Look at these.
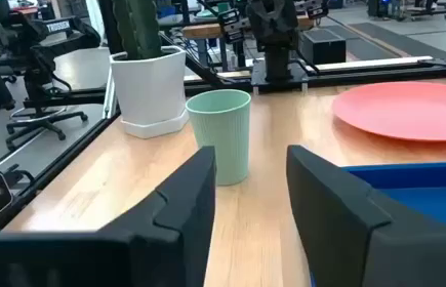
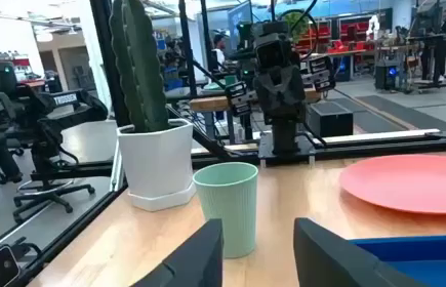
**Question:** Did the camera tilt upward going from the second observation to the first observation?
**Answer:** No.

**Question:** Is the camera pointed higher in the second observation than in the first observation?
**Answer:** Yes.

